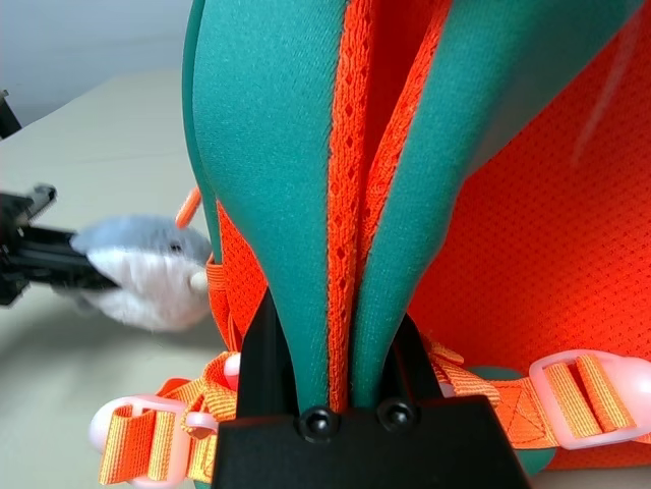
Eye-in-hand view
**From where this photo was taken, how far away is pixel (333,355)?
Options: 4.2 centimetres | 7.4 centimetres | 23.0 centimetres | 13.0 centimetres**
7.4 centimetres

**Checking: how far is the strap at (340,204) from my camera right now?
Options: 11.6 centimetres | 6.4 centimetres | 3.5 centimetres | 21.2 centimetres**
6.4 centimetres

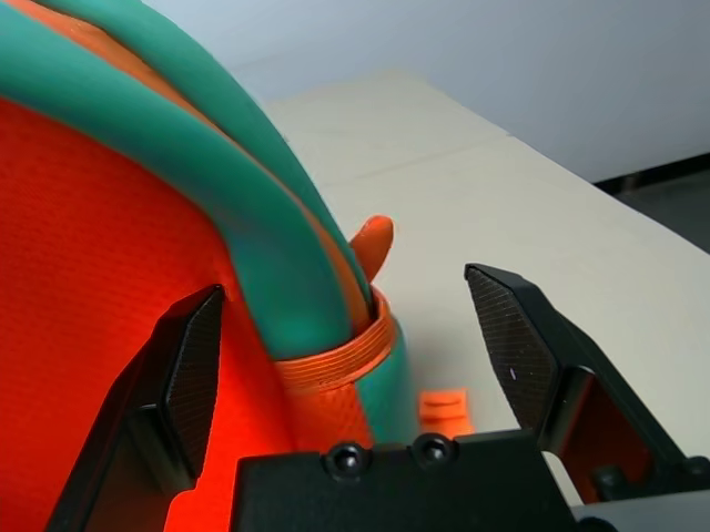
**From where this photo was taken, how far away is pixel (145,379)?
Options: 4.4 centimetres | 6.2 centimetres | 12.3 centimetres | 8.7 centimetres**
8.7 centimetres

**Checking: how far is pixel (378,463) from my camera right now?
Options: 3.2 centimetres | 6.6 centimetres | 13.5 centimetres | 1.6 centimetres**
6.6 centimetres

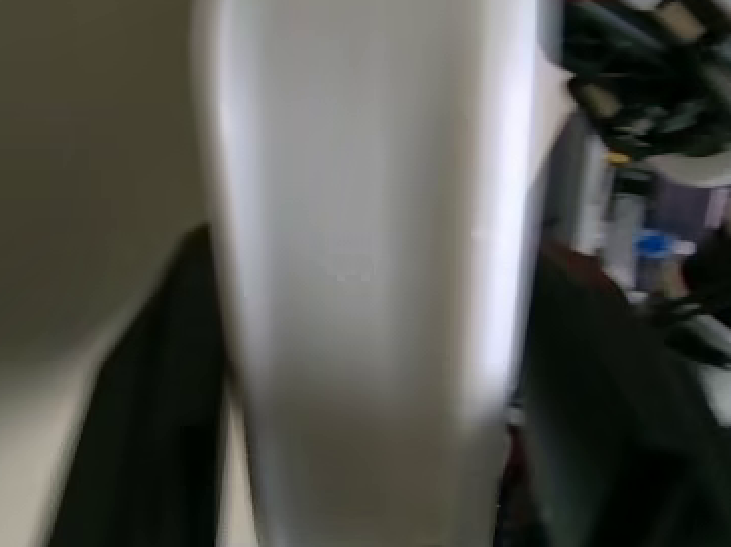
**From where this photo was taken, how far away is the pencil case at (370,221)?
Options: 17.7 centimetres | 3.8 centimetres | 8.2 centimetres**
8.2 centimetres

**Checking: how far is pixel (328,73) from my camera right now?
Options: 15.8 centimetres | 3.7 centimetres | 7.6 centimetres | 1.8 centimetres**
7.6 centimetres

